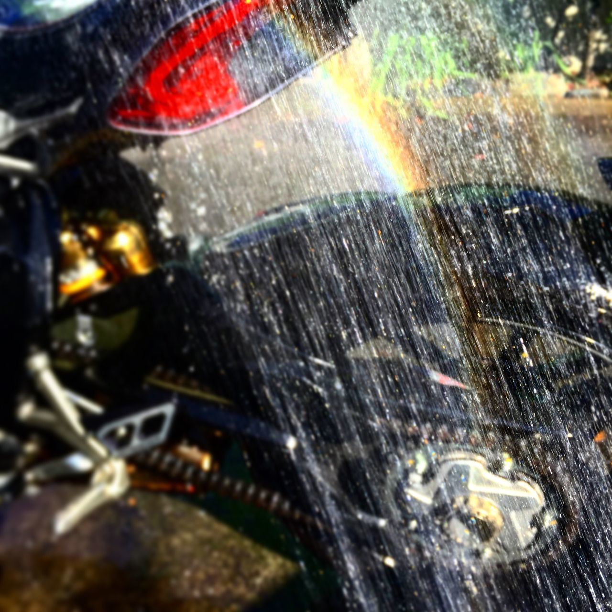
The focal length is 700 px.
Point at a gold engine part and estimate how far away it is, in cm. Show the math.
Location: (102, 257)
Endpoints: (59, 275), (146, 239)
Apparent size = sqrt((146 - 59)^2 + (275 - 239)^2) = 94 px
Physical size ≈ 11.0 cm
Depth = focal length * physical size / apparent size = 700 * 11.0 / 94 = 81.9 cm
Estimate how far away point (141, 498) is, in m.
0.809
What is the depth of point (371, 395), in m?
0.985
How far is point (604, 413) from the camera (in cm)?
109.8
